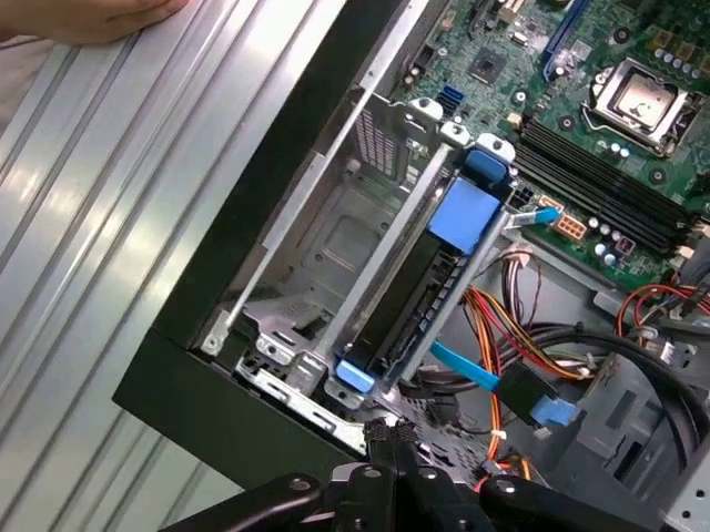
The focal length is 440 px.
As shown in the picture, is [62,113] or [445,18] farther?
[62,113]

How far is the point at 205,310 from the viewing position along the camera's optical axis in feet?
0.58

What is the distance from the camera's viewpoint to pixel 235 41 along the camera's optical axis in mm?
354

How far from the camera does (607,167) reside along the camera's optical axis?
12.26 inches

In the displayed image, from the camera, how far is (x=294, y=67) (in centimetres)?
35.2

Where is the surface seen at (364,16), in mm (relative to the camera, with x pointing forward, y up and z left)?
(173, 101, -4)

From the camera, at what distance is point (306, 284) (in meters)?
0.35

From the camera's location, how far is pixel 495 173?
0.18 m

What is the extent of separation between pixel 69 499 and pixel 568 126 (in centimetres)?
49.4

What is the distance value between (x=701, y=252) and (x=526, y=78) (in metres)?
0.18

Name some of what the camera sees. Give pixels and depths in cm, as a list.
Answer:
- disk (413, 297): 19.0 cm

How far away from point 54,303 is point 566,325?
39.6cm

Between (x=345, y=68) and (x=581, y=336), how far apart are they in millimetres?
216

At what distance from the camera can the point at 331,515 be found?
10.3cm

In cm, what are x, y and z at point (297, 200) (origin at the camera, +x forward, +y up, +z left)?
(18.0, 2.9, 2.3)

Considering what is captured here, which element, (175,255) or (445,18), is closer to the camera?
(445,18)

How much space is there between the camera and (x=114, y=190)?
0.36 m

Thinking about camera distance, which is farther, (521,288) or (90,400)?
(90,400)
